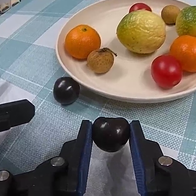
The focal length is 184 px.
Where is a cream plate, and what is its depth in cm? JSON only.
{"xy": [131, 77], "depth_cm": 20.7}
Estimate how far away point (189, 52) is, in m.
0.178
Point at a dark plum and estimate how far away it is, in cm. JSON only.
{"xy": [67, 91], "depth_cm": 18.0}
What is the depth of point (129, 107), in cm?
18.6
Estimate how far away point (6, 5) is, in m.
1.728
